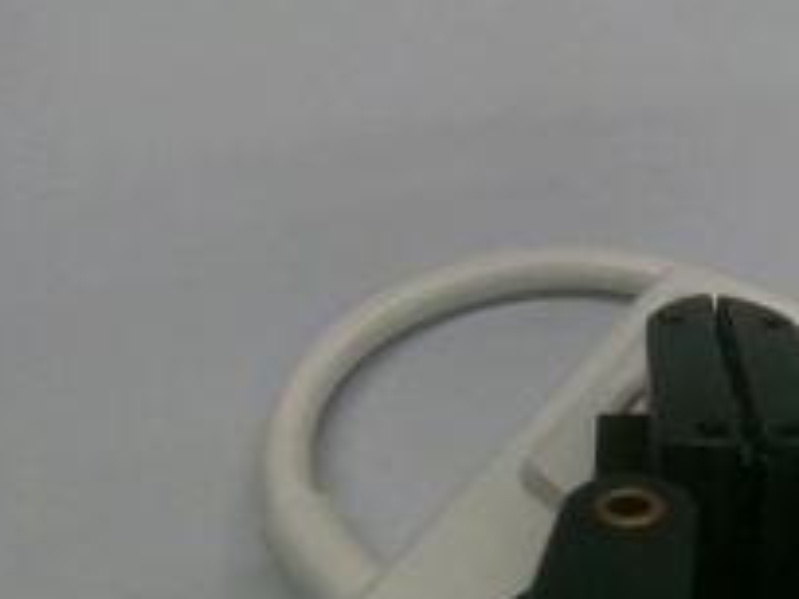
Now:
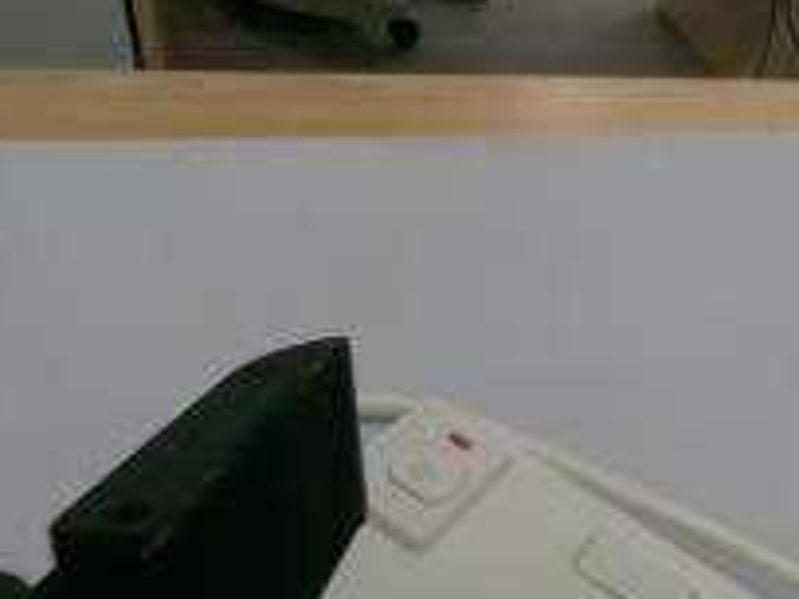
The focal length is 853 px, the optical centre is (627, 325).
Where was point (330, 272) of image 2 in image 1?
[483, 39]
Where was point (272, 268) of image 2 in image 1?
[393, 36]
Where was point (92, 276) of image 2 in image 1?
[127, 59]
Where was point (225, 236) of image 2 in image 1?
out of view
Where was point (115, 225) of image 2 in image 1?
out of view
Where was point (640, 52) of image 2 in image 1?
out of view
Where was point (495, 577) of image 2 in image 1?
out of view
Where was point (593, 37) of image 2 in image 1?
out of view
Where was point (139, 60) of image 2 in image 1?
out of view
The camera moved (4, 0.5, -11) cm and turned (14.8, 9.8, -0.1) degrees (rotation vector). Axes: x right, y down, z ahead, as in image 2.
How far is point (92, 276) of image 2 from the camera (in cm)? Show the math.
Match in image 1: (127, 59)
Lens distortion: small
With the camera's turn undone = (127, 59) rotated by (-14.8, -9.8, 0.1) degrees = (-61, 269)
Shift in x = -61 - 92 = -153 px
Pixels from centre = -61 - 627 = -688 px
Depth = (focal length * move right - pixels from centre * move ahead) / shift = (853 * 4 - (-688) * (-11)) / (-153) = (3412 - 7568) / (-153) = -4156 / (-153) = 27.2 cm
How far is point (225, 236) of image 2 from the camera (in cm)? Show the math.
Match in image 1: out of view, so can't triangulate
Depth by eye ~ 30.3 cm
